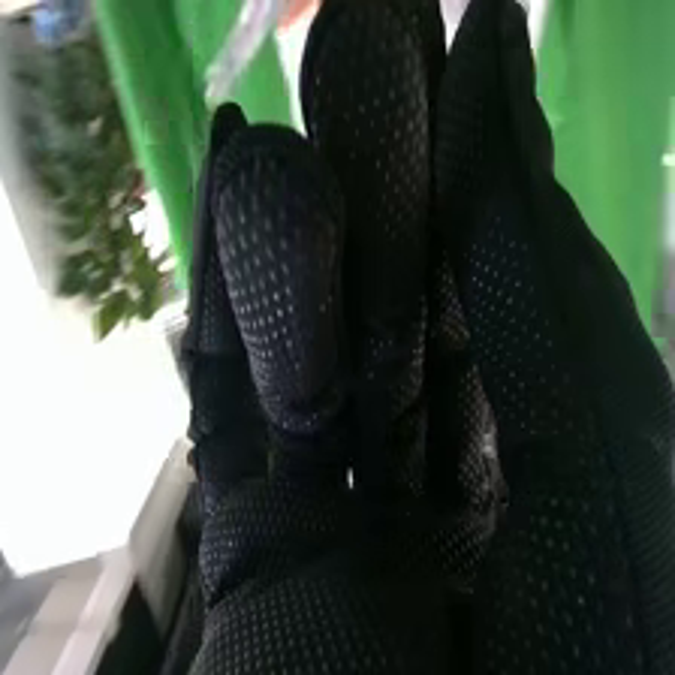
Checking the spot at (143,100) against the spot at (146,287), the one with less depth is the spot at (143,100).
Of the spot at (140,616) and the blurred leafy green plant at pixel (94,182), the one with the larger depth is the spot at (140,616).
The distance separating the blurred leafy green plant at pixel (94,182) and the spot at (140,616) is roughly 213 cm.
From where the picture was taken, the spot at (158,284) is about 240 cm away.
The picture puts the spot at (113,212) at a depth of 225 cm.
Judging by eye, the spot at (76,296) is 238 cm from the camera.
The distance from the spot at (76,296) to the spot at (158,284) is 57 cm.
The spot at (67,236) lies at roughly 226 cm from the camera.
